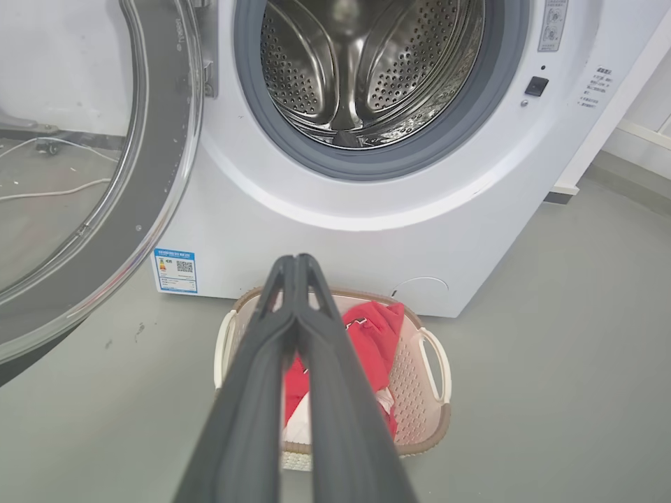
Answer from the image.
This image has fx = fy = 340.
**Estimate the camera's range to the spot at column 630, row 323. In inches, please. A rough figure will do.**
35 inches

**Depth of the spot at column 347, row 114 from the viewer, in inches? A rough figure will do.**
33 inches

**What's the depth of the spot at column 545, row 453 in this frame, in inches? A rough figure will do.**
23 inches

